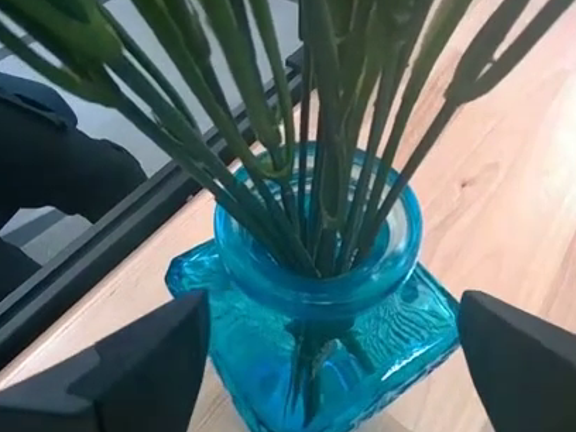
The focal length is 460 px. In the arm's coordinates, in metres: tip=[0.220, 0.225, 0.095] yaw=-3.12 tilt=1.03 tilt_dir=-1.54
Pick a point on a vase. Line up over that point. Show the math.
Vase: at (407, 311)
Going straight down, the gripper lands at: (333, 316)
Offset right in the picture ≈ 0.023 m
Offset up in the picture ≈ 0.013 m
Picture right, in the arm's axes = (cos(yaw), sin(yaw)) = (cos(-3.12), sin(-3.12)) = (-1.000, -0.022)
Picture up, in the arm's axes = (-sin(yaw), cos(yaw)) = (0.022, -1.000)
Move = offset right × picture right + offset up × picture up = 0.023 × (-1.000, -0.022) + 0.013 × (0.022, -1.000) = (-0.023, -0.014) m
Target = tip + move = (0.220, 0.225) + (-0.023, -0.014) = (0.197, 0.211) m
Distance to move = √((-0.023)² + (-0.014)²) = 0.027 m
Lined up before the move (within 0.02 m)? 0.027 ≥ 0.02, so no
